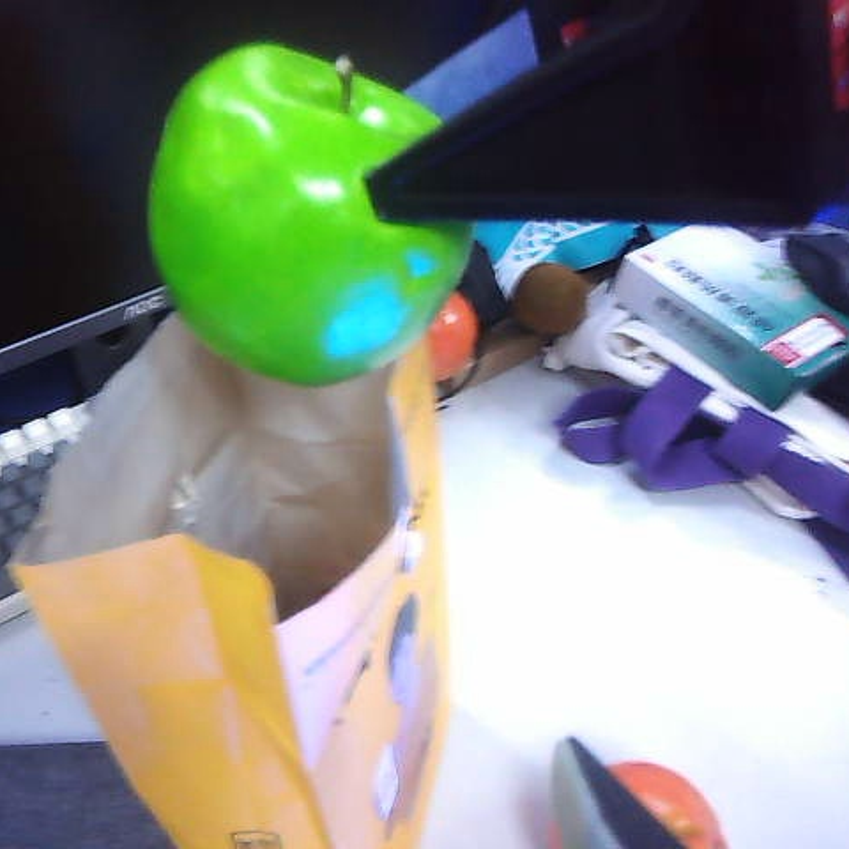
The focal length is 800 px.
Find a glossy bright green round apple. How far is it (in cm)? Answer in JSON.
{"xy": [290, 213], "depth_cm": 17.2}
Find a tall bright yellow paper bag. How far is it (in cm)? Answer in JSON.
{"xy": [220, 708], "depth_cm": 25.4}
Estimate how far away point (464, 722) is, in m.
0.469
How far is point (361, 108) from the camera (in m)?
0.192
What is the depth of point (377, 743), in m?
0.299
